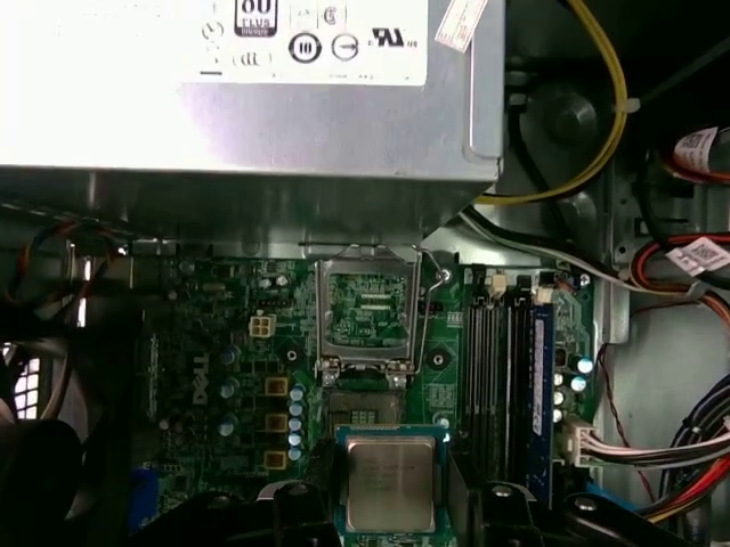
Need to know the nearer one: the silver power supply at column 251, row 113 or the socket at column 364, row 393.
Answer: the silver power supply
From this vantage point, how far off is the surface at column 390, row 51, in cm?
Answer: around 9.3 cm
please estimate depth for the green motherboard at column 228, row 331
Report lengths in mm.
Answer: around 232 mm
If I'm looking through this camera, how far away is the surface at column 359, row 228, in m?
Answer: around 0.175 m
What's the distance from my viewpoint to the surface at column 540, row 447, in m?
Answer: around 0.207 m
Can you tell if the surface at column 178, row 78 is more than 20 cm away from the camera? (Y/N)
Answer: N
